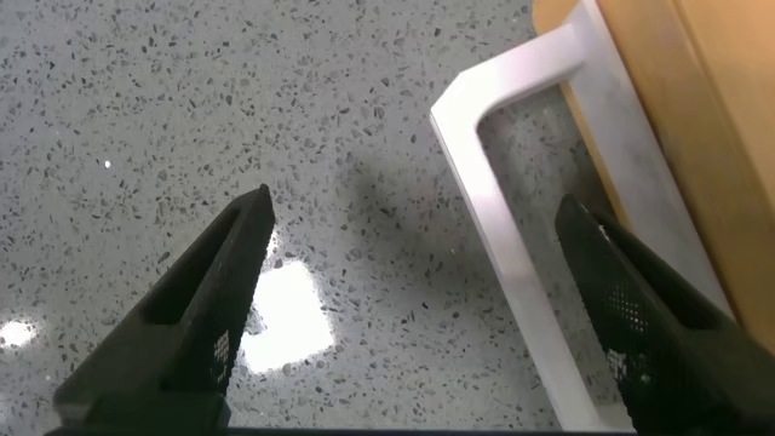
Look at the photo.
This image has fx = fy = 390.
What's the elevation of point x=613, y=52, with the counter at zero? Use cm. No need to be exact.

5

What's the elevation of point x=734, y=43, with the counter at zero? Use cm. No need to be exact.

8

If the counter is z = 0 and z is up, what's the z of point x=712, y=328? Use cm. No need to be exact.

10

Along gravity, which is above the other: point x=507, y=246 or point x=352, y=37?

point x=507, y=246

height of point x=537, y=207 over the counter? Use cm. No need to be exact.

0

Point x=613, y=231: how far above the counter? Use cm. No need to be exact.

7

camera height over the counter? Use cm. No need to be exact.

18

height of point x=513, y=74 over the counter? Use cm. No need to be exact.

4

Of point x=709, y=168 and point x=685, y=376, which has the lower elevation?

point x=709, y=168

